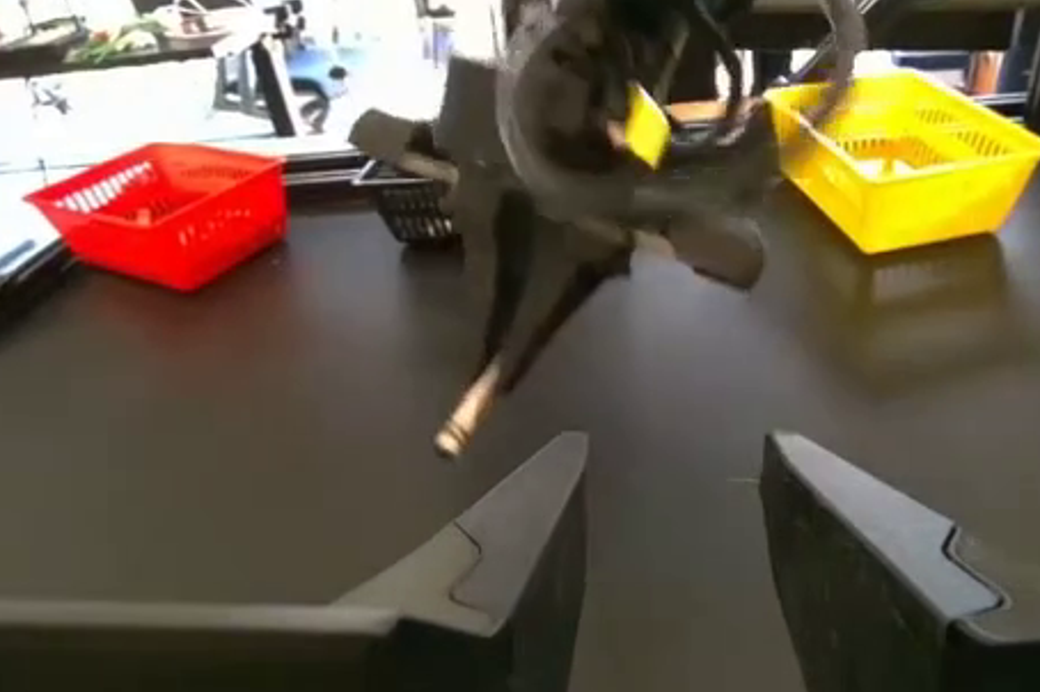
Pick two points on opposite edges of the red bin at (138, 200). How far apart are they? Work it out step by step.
Actual span ≈ 16.1 cm
Opposite edges: (78, 257), (280, 169)
Span in pixels = √((280 − 78)² + (257 − 169)²) = 220 px
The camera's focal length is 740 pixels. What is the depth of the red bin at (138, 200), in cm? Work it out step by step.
Depth = focal length × actual span / span in pixels = 740 × 16.1 / 220 = 54.2 cm
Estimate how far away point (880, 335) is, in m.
0.376
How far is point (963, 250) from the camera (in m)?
0.435
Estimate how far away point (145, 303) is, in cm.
48.5
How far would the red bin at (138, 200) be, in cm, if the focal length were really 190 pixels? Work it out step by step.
Depth = focal length × actual span / span in pixels = 190 × 16.1 / 220 = 13.9 cm
